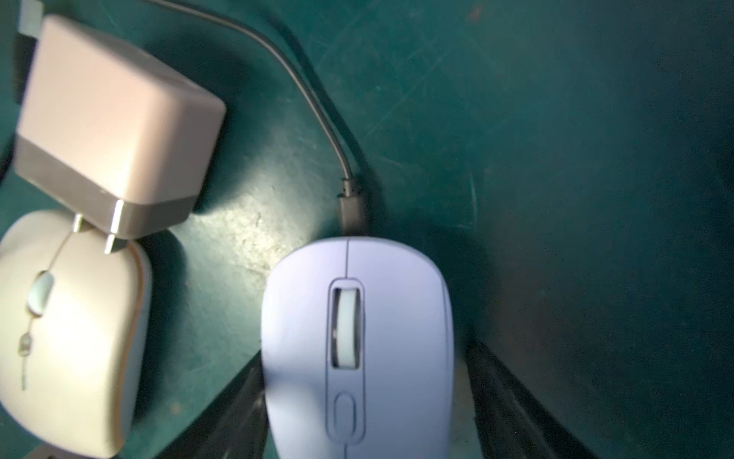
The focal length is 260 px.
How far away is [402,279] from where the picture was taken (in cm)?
7.1

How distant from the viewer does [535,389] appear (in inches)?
3.84

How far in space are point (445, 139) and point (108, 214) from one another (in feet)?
0.34

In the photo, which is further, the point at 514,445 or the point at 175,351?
the point at 175,351

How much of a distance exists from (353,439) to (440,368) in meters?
0.03

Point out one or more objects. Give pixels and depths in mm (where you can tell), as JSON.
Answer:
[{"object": "black cable", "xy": [352, 207]}, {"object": "lavender wireless mouse", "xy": [358, 338], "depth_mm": 71}, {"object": "loose pink charger", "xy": [114, 122], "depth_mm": 69}]

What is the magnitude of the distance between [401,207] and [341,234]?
2.4 cm

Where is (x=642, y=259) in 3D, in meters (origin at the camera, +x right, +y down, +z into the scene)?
(0.090, 0.013, 0.083)

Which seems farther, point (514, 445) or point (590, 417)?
point (590, 417)

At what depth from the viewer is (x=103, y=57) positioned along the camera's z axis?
2.59 inches

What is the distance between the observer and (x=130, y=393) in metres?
0.11

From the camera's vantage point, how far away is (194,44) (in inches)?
3.43

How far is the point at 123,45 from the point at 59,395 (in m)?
0.12

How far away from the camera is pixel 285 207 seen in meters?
0.10

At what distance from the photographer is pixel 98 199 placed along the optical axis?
2.86 inches

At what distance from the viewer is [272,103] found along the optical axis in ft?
0.29

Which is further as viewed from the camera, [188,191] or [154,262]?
[154,262]

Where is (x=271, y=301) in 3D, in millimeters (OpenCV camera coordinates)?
(-28, 23, 77)
